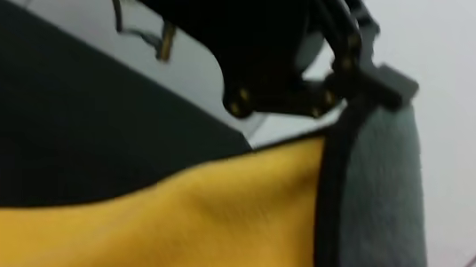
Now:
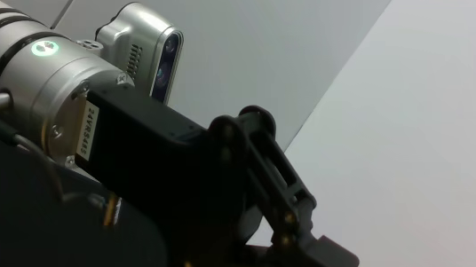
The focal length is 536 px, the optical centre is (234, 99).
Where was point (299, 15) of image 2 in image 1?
out of view
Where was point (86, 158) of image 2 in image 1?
out of view
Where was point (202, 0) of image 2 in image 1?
out of view
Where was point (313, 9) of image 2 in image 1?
out of view
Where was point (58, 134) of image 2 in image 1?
out of view
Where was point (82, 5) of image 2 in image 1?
out of view
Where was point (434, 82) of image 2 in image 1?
out of view
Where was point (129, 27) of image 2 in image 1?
out of view
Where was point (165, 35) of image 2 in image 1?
out of view
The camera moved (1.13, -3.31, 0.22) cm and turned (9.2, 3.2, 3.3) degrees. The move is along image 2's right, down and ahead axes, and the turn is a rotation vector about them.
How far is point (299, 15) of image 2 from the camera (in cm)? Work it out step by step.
Match in image 1: out of view, so can't triangulate
Depth by eye ≈ 74.5 cm
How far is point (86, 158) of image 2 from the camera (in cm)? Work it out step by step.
Match in image 1: out of view, so can't triangulate
Depth by eye ≈ 24.7 cm
